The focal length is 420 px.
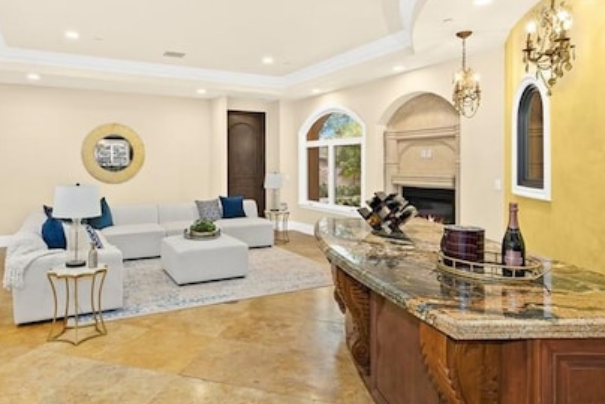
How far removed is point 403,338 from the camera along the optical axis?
88.5 inches

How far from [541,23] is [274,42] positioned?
3.18 meters

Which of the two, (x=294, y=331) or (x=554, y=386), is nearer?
(x=554, y=386)

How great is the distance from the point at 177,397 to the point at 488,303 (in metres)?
1.89

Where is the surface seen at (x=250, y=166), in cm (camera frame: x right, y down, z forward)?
(-114, -77, 901)

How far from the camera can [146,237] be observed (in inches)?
233

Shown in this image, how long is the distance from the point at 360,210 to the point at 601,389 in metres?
2.01

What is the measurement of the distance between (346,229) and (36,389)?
2288 millimetres

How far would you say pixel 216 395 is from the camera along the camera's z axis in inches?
103

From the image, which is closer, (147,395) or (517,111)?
(147,395)

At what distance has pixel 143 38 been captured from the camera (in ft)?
16.1

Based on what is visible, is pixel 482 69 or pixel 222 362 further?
pixel 482 69

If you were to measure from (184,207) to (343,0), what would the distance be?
4325mm

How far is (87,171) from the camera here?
7.05 meters

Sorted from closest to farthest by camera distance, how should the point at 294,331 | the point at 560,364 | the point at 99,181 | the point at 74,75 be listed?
the point at 560,364 < the point at 294,331 < the point at 74,75 < the point at 99,181

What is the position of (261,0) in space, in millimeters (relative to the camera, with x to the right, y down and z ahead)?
(-404, -1941, 3918)

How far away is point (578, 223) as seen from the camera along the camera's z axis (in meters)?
3.44

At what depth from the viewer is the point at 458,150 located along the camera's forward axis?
5.69 metres

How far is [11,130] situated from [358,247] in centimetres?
648

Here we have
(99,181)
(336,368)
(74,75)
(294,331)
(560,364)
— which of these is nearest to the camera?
(560,364)

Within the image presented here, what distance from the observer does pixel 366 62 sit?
5.70 m

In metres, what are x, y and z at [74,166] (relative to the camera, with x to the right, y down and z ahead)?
(-3.96, -0.61, 6.92)

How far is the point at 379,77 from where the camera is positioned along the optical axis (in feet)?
21.2
